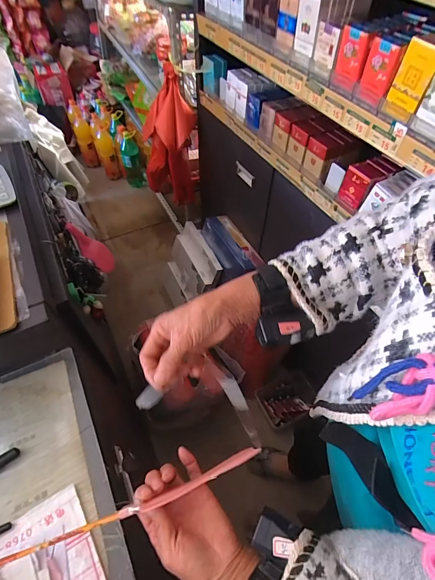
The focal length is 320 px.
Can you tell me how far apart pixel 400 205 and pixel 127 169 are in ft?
6.259

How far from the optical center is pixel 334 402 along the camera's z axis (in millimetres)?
341

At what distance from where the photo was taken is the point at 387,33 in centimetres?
49.9

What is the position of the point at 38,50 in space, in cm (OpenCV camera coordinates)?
(-123.4, -164.8, 217.9)

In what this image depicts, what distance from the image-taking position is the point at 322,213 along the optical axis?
0.726 meters

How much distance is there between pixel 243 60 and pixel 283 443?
114.2 centimetres

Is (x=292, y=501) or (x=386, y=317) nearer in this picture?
(x=386, y=317)

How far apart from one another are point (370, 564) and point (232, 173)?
1.008 m

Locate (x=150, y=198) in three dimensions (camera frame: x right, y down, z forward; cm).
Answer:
(-39.4, -54.1, 186.1)

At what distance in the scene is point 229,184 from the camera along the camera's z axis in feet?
3.617

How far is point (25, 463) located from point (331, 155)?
2.448ft

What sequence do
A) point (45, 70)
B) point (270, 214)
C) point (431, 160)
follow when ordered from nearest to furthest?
point (431, 160) < point (270, 214) < point (45, 70)

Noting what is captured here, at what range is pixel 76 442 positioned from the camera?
39.7cm

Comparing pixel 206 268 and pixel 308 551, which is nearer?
pixel 308 551

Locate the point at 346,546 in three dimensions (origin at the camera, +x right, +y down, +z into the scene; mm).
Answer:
(116, 229, 283)

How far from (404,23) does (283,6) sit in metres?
0.229

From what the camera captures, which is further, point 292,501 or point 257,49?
point 292,501

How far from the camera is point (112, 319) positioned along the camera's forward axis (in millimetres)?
1383

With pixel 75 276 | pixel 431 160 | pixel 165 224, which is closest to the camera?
pixel 431 160

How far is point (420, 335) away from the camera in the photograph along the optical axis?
215 millimetres

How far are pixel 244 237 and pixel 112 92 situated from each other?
1.299 m

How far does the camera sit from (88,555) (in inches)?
13.07

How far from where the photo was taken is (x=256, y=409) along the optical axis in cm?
112.4
